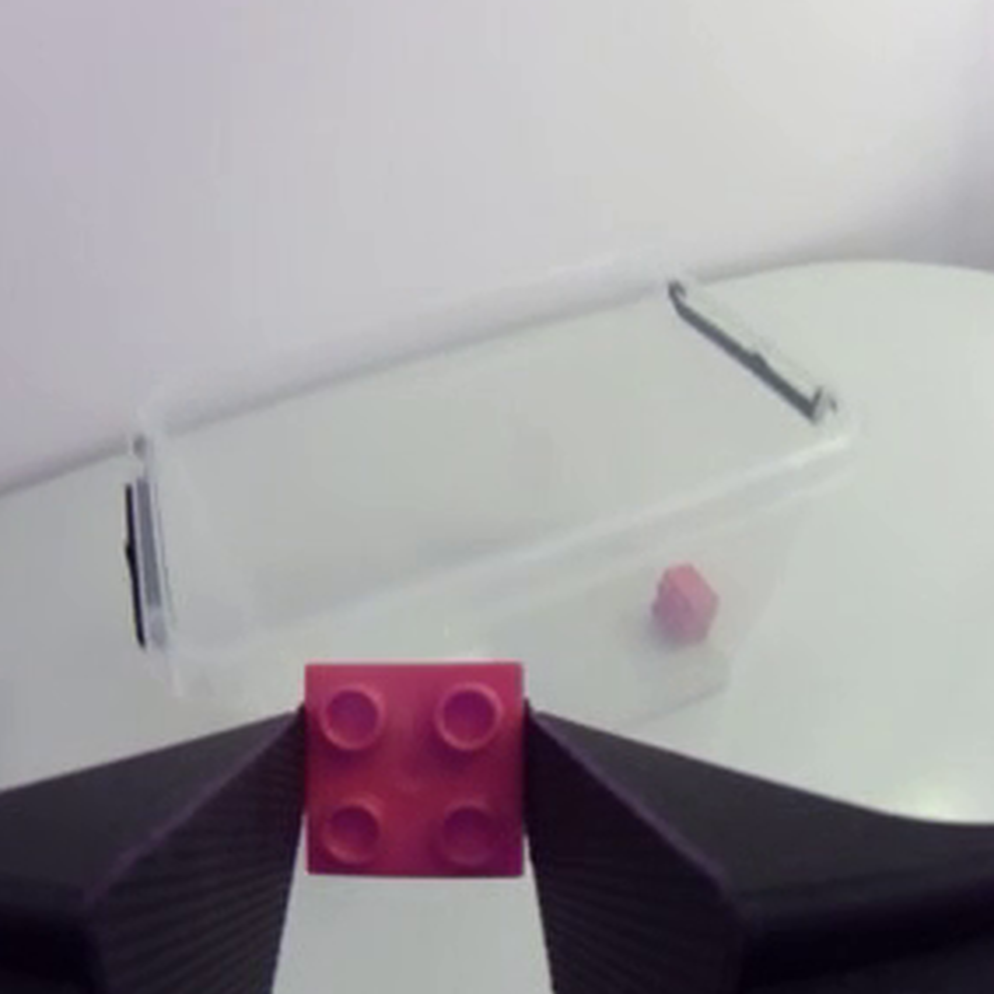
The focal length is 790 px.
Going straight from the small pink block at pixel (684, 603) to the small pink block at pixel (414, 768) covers 10 inches.
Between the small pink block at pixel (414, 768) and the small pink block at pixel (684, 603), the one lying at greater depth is the small pink block at pixel (684, 603).
